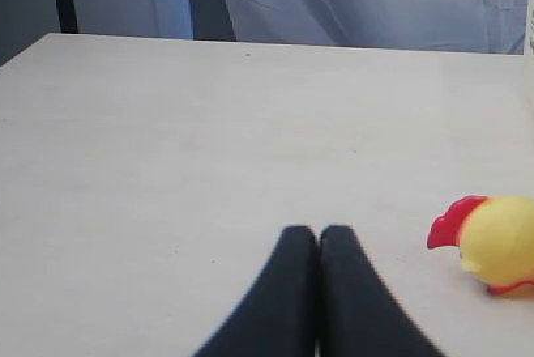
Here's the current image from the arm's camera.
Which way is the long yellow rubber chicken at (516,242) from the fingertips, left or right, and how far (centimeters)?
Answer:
10.8 right
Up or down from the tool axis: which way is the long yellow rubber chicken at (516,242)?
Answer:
down
